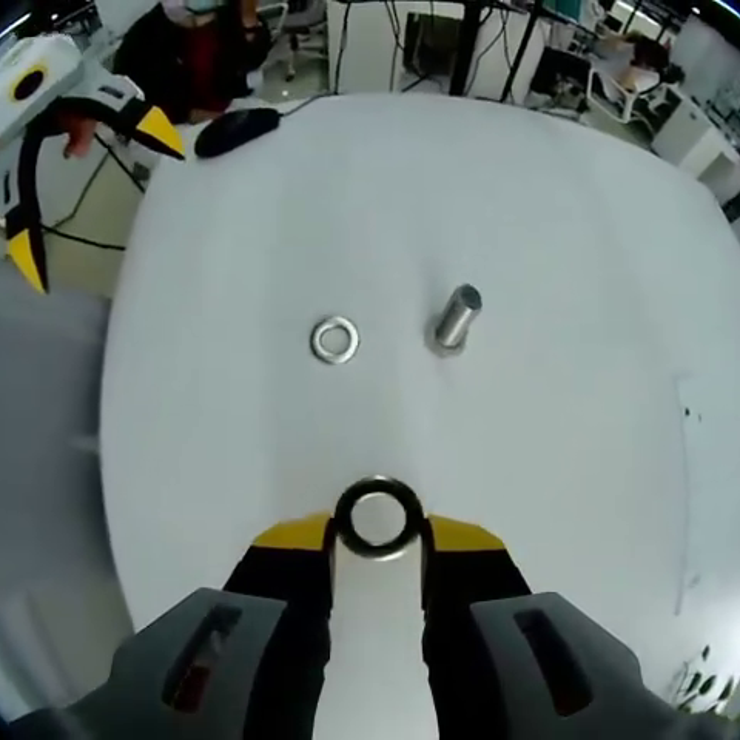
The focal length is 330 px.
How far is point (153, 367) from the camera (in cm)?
23.2
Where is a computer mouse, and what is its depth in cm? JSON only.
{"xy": [233, 130], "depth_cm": 27.4}
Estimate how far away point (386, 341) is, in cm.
23.9
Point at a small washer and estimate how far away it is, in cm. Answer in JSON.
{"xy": [335, 358], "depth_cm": 23.4}
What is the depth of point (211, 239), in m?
0.261
